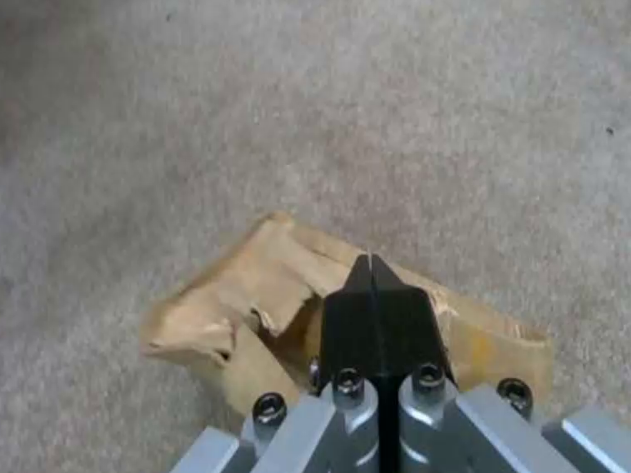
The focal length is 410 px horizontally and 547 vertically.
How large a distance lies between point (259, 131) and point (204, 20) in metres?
0.132

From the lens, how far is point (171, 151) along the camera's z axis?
1.032 ft

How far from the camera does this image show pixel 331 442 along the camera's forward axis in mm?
76

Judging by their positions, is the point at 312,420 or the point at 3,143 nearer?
the point at 312,420

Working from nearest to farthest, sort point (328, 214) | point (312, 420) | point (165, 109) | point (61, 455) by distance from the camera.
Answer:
point (312, 420) < point (61, 455) < point (328, 214) < point (165, 109)

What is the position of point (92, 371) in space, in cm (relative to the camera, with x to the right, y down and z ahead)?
(-12.3, 5.6, 23.4)

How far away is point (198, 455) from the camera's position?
7.4 centimetres

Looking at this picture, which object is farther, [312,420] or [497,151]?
[497,151]

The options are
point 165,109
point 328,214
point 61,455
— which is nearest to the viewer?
point 61,455

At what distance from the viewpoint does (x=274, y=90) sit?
35.1cm

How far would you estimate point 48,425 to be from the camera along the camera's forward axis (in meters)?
0.221

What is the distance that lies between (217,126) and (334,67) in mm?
113

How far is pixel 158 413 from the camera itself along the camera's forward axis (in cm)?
22.4

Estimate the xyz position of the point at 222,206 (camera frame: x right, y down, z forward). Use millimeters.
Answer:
(-65, -16, 291)

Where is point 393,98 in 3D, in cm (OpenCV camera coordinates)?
(6.6, -8.9, 34.9)

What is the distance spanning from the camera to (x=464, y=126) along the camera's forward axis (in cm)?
33.5

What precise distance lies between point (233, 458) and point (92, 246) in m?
0.239

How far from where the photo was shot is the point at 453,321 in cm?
14.0

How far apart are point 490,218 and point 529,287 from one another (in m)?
0.047

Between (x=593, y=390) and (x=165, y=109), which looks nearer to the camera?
(x=593, y=390)

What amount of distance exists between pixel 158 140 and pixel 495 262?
25.5 cm

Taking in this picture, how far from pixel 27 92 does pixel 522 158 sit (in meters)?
0.400

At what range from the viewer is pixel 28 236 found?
276 mm
